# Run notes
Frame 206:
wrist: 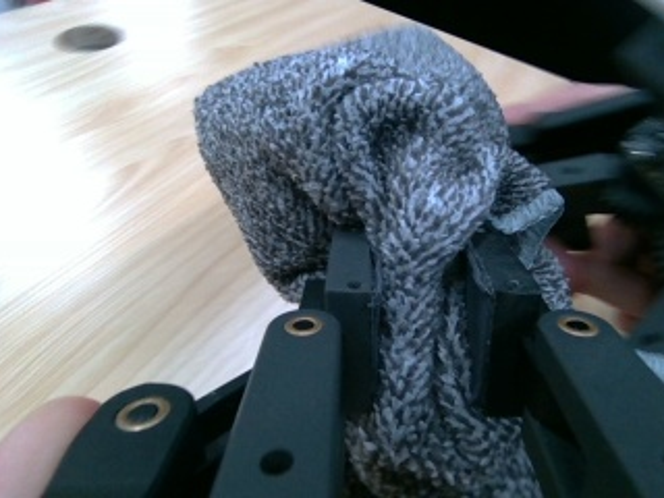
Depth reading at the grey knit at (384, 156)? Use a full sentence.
Seen from the camera, the grey knit at (384, 156) lies at a depth of 9.3 cm.
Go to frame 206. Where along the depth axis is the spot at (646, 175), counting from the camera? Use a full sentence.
The spot at (646, 175) sits 11.5 cm from the camera.
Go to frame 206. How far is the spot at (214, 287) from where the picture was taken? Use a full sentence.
Relative to the camera, the spot at (214, 287) sits at a depth of 23.4 cm.
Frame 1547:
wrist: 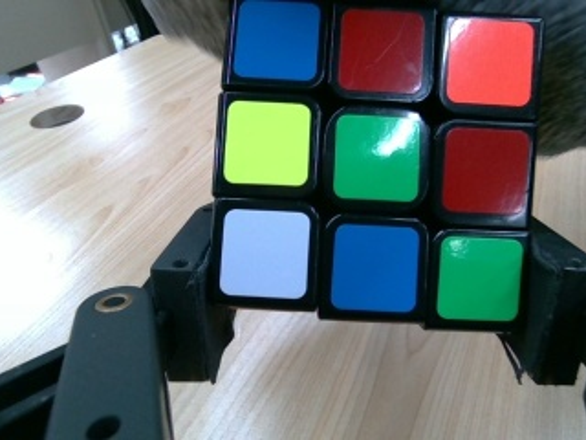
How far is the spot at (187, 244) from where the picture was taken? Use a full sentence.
The spot at (187, 244) lies at roughly 8.3 cm from the camera.
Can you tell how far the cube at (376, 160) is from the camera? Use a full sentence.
The picture puts the cube at (376, 160) at a depth of 7.6 cm.
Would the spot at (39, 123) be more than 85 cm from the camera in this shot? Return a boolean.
False
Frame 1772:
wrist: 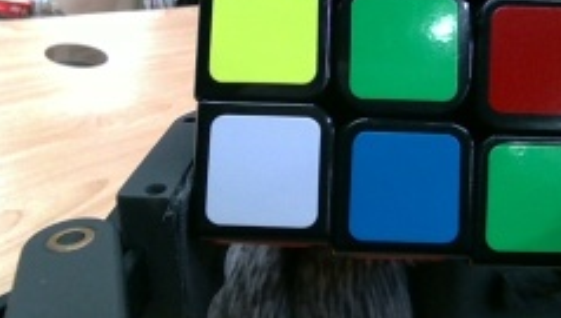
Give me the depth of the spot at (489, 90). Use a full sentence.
In this image, the depth of the spot at (489, 90) is roughly 7.3 cm.
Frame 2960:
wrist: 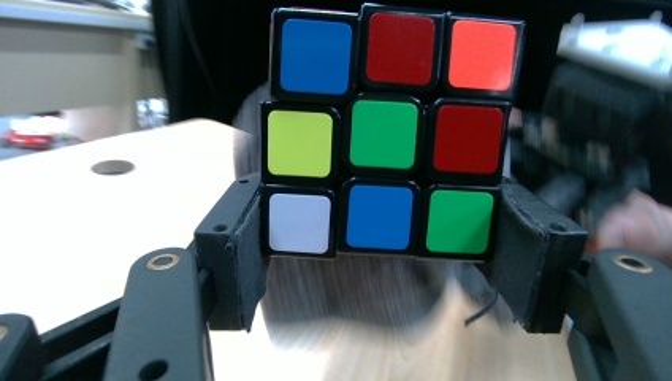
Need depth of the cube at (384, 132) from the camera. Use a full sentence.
Relative to the camera, the cube at (384, 132) sits at a depth of 8.2 cm.
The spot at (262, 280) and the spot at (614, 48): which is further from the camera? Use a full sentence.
Ranking the spot at (262, 280) and the spot at (614, 48) by depth, the farther comes out as the spot at (614, 48).
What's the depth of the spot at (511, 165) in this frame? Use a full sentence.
The spot at (511, 165) is at a depth of 19.9 cm.
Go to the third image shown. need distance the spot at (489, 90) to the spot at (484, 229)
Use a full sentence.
The vector from the spot at (489, 90) to the spot at (484, 229) has a length of 2.0 cm.
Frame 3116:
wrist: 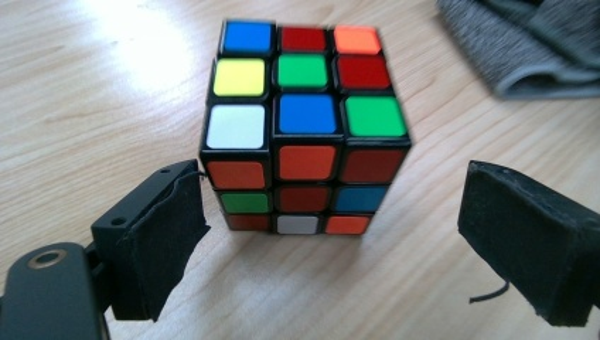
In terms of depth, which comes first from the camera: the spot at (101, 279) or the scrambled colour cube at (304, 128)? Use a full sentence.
When the spot at (101, 279) and the scrambled colour cube at (304, 128) are compared by distance to the camera, the closer is the spot at (101, 279).
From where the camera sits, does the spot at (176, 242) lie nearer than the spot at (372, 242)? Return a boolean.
True
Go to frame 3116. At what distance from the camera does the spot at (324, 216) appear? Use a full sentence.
The z-distance from the camera to the spot at (324, 216) is 11.2 cm.
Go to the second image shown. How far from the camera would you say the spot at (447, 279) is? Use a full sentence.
The distance from the camera to the spot at (447, 279) comes out to 7.4 cm.
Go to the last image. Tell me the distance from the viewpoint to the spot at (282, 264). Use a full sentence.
The range from the camera to the spot at (282, 264) is 11.8 cm.
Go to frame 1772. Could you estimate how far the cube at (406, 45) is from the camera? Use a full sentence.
The cube at (406, 45) is at a depth of 7.4 cm.
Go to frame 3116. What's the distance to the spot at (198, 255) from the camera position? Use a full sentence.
Relative to the camera, the spot at (198, 255) sits at a depth of 11.9 cm.
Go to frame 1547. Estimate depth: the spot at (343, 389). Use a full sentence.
The spot at (343, 389) appears at a camera distance of 17.6 cm.
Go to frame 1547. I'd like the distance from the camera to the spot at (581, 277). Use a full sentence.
Seen from the camera, the spot at (581, 277) lies at a depth of 6.6 cm.
